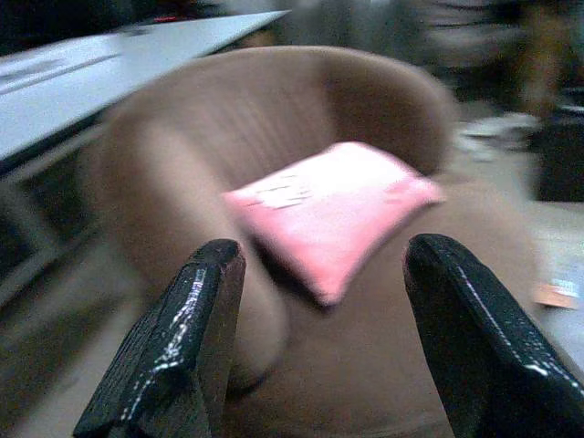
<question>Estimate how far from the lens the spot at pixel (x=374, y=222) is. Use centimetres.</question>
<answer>70.9 centimetres, roughly.</answer>
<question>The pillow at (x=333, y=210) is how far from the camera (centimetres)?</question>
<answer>That's 68.4 centimetres.</answer>
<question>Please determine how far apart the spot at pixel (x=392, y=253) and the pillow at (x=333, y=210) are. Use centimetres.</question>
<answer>Straight line: 14.7 centimetres.</answer>
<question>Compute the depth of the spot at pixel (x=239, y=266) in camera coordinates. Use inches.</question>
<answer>I'd say 3.8 inches.</answer>
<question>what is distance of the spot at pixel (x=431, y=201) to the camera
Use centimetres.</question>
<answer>The depth is 83.5 centimetres.</answer>
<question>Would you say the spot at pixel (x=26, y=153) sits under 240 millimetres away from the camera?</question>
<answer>no</answer>
